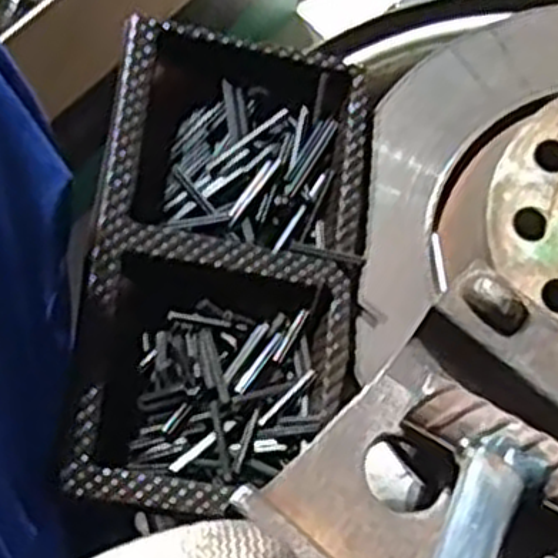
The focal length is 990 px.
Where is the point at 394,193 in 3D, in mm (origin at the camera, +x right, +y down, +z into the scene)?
(54, -40, 471)

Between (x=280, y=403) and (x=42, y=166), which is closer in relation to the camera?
(x=42, y=166)

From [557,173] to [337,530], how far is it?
0.185 meters

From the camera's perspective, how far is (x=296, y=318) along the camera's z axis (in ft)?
1.448

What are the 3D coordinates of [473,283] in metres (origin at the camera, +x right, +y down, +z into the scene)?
(0.073, 0.002, 0.377)

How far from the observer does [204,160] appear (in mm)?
462

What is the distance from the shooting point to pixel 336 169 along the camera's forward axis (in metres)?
0.462

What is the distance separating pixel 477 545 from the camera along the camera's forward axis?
312 millimetres

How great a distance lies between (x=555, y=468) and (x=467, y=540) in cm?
6.1

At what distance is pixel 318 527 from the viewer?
0.360m

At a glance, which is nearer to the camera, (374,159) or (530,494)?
(530,494)

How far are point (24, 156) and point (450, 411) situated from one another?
181 millimetres

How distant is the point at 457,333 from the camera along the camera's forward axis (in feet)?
1.255

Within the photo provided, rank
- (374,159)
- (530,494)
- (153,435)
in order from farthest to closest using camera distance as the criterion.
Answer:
(374,159) > (153,435) > (530,494)

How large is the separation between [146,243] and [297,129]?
9.7 centimetres

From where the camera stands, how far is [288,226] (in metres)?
0.460

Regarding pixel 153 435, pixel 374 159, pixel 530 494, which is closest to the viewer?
pixel 530 494

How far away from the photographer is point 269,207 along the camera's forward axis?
45.8cm

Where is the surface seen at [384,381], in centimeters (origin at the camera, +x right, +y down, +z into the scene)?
(4.2, 4.1, 39.2)

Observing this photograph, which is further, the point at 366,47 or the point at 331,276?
the point at 366,47

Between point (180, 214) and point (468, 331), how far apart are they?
14.7 cm

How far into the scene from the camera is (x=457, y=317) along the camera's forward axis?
378mm

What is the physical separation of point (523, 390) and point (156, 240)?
163 millimetres
